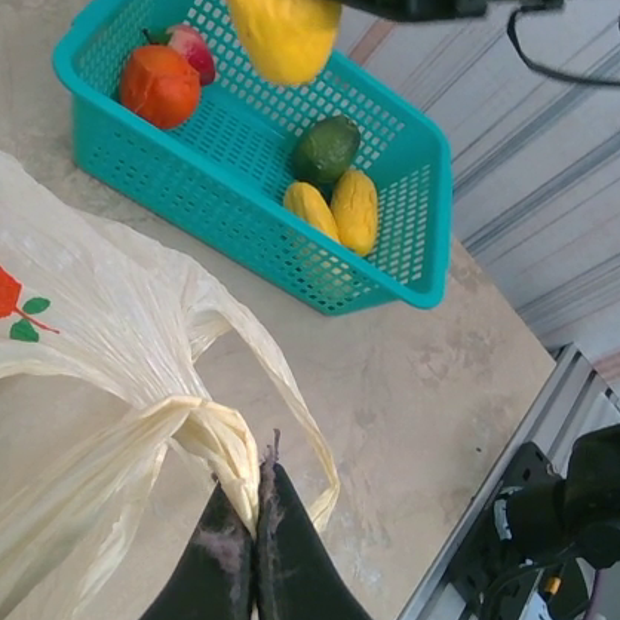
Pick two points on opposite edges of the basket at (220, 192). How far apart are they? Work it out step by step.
Actual size ≈ 36.0 cm
Edges: (79, 15), (447, 282)
Size in the image = √((447 - 79)² + (282 - 15)²) = 455 px
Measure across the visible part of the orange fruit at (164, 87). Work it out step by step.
Actual size ≈ 6.9 cm
Edges: (126, 63), (195, 106)
Size in the image = √((195 - 126)² + (106 - 63)²) = 81 px
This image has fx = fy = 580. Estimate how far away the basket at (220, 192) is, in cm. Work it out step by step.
Distance = focal length × actual size / size in the image = 580 × 36.0 / 455 = 45.9 cm
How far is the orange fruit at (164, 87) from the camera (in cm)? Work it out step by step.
Distance = focal length × actual size / size in the image = 580 × 6.9 / 81 = 49.4 cm
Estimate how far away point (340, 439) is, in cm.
48.8
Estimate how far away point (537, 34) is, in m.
0.643
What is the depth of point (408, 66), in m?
0.750
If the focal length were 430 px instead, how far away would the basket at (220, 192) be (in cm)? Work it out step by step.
Distance = focal length × actual size / size in the image = 430 × 36.0 / 455 = 34.0 cm
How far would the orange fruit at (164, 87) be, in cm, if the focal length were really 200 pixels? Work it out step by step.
Distance = focal length × actual size / size in the image = 200 × 6.9 / 81 = 17.0 cm
